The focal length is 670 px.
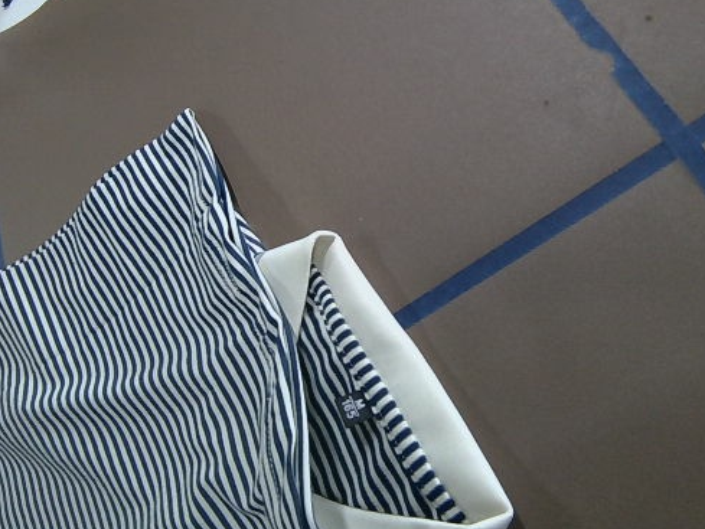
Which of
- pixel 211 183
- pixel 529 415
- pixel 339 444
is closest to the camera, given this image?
pixel 529 415

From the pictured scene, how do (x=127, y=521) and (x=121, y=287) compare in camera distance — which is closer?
(x=127, y=521)

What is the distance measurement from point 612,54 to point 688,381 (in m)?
0.145

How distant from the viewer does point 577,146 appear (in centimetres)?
28.9

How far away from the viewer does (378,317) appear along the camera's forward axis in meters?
0.307

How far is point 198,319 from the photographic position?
14.51 inches

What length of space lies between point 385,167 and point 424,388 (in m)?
0.115

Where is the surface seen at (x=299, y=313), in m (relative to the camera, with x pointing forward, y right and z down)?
(0.330, -0.026, 0.024)

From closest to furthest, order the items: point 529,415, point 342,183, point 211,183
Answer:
point 529,415
point 342,183
point 211,183

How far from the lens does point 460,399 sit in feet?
0.948

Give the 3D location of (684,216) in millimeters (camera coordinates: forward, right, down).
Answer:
(260, 131, -19)

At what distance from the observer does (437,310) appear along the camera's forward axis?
0.305 meters

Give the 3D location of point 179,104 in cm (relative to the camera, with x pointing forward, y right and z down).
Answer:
(43.3, -11.2, -10.4)

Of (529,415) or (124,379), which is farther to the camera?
(124,379)

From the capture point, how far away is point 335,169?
35.5 centimetres

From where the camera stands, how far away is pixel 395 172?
335 mm

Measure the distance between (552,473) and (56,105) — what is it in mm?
431

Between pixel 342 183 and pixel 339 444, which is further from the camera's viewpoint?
pixel 342 183

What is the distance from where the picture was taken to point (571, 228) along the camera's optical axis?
281 millimetres

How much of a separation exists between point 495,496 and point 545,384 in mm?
49

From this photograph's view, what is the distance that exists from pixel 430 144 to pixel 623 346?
0.133 m

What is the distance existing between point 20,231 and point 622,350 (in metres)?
0.414

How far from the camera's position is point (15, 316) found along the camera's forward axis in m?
0.437
